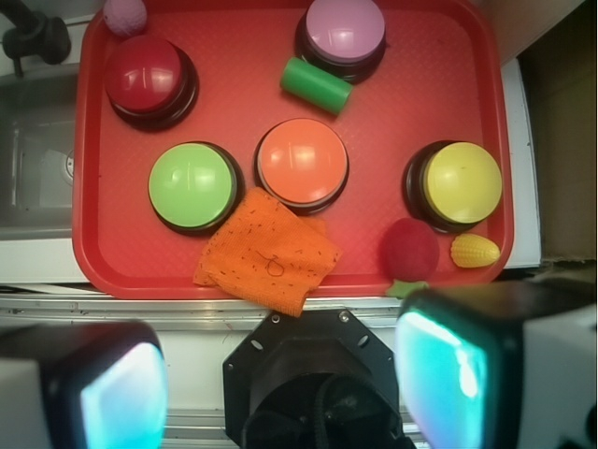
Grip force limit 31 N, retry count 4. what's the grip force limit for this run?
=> 31 N
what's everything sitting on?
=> The items are on a red plastic tray beside a sink.
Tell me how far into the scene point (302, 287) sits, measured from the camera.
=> About 24.5 cm
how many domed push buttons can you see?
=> five
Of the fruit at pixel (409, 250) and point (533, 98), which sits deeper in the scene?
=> Point (533, 98)
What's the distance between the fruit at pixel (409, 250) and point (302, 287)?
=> About 9.4 cm
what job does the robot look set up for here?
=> probably pressing buttons or picking up small items
